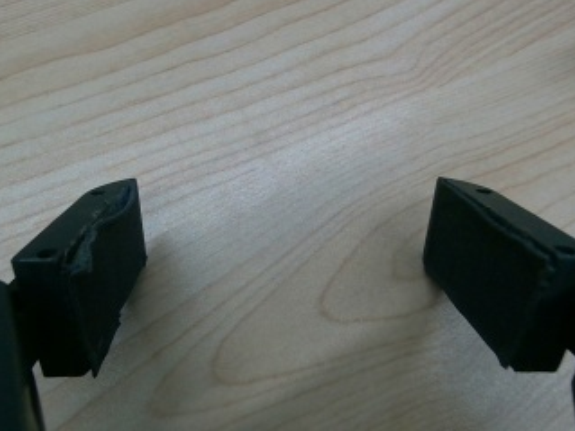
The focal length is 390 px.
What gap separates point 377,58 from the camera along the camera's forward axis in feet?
0.454

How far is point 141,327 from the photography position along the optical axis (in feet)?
0.312

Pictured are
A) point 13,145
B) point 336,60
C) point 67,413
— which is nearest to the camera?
point 67,413

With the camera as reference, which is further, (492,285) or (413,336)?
(413,336)

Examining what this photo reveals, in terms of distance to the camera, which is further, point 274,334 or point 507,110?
point 507,110

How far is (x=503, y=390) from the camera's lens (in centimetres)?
9.6

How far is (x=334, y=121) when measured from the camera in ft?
0.412

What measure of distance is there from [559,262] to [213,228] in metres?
0.077

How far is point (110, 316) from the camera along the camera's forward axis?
75 mm

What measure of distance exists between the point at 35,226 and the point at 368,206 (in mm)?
94

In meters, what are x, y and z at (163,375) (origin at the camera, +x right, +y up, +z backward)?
(-0.030, -0.038, -0.091)

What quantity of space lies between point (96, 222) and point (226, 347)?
4.4 centimetres

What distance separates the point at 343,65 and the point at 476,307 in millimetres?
91

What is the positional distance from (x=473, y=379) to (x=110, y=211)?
0.301 ft

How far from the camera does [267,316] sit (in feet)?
0.324

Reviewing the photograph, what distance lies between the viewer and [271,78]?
131 mm

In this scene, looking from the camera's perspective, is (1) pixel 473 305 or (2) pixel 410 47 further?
(2) pixel 410 47

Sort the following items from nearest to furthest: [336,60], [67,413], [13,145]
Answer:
[67,413] → [13,145] → [336,60]

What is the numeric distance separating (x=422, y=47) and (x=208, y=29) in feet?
0.252

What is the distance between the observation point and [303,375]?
94 millimetres

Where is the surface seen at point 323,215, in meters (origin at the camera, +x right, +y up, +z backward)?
(0.010, 0.000, -0.112)

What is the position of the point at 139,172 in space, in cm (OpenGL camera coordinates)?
(-4.4, 1.3, -11.3)

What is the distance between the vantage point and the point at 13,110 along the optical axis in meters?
0.118
